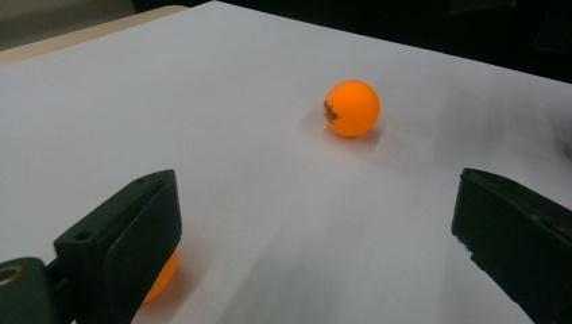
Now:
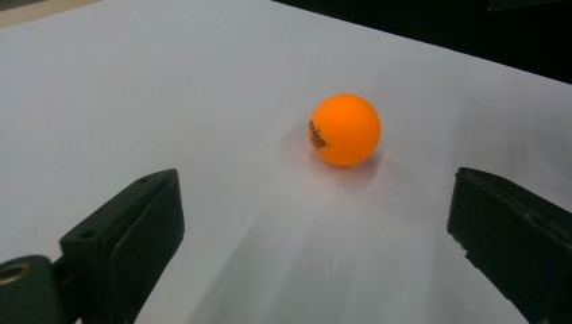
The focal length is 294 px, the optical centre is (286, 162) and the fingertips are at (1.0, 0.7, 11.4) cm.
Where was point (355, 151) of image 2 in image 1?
[361, 123]
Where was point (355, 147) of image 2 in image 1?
[360, 120]
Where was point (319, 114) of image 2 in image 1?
[331, 94]
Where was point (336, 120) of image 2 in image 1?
[345, 98]
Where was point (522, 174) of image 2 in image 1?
[498, 143]
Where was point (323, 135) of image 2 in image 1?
[335, 109]
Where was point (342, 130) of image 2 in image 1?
[350, 105]
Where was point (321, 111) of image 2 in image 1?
[334, 92]
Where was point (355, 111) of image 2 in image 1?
[360, 92]
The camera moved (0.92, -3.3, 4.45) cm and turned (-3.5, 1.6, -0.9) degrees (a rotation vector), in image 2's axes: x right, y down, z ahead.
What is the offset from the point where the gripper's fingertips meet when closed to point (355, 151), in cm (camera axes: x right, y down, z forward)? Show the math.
In image 1: (361, 123)
Lens distortion: small
With the camera's turn undone = (361, 123) rotated by (3.5, -1.6, 0.9) degrees = (354, 106)
Disparity in y = 106 - 151 = -45 px
Pixels from centre = 106 - 162 = -56 px
Depth = (focal length × move down - pixels from centre × move ahead) / disparity = (294 × (-3.3) - (-56) × 4.45) / (-45) = (-970.2 - (-249.2)) / (-45) = -721 / (-45) = 16.0 cm
Right of the camera = (x - centre x) × depth / focal length = (355 - 286) × 16.0 / 294 = 3.8 cm
Down from the camera = (y - centre y) × depth / focal length = (151 - 162) × 16.0 / 294 = -0.6 cm
From the fingertips = (right, down, depth) - fingertips = (3.8, -0.6, 16.0) - (1.0, 0.7, 11.4) = (2.8, -1.3, 4.6) cm
Between the fingers? no
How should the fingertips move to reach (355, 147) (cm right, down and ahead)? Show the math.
In image 1: (360, 120)
Lens distortion: small
With the camera's turn undone = (360, 120) rotated by (3.5, -1.6, 0.9) degrees = (353, 103)
Disparity in y = 103 - 147 = -44 px
Pixels from centre = 103 - 162 = -59 px
Depth = (focal length × move down - pixels from centre × move ahead) / disparity = (294 × (-3.3) - (-59) × 4.45) / (-44) = (-970.2 - (-262.55)) / (-44) = -707.65 / (-44) = 16.1 cm
Right of the camera = (x - centre x) × depth / focal length = (355 - 286) × 16.1 / 294 = 3.8 cm
Down from the camera = (y - centre y) × depth / focal length = (147 - 162) × 16.1 / 294 = -0.8 cm
From the fingertips = (right, down, depth) - fingertips = (3.8, -0.8, 16.1) - (1.0, 0.7, 11.4) = (2.8, -1.5, 4.7) cm
Between the fingers? no
